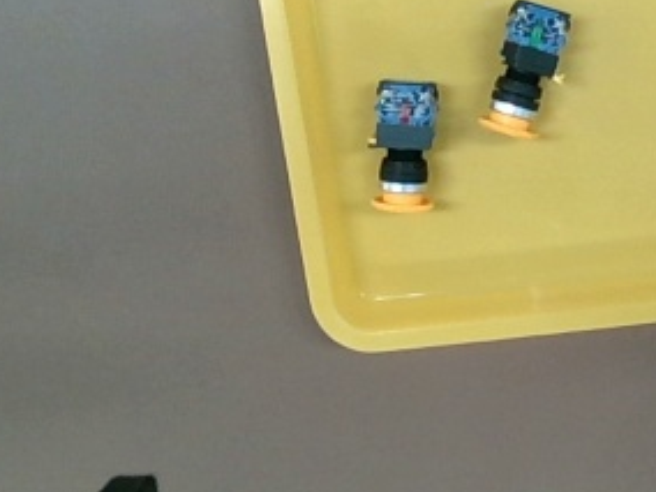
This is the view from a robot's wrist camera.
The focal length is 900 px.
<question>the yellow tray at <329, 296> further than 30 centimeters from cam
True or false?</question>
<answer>true</answer>
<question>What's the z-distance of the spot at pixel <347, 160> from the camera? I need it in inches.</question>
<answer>approx. 22.3 inches</answer>
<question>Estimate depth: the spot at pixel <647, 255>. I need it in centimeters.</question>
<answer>approx. 54.6 centimeters</answer>
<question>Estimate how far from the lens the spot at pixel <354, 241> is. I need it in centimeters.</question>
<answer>approx. 58.0 centimeters</answer>
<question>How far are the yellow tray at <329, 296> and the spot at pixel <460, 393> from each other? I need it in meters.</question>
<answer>approx. 0.115 meters</answer>
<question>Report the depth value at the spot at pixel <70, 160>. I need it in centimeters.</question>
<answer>approx. 60.2 centimeters</answer>
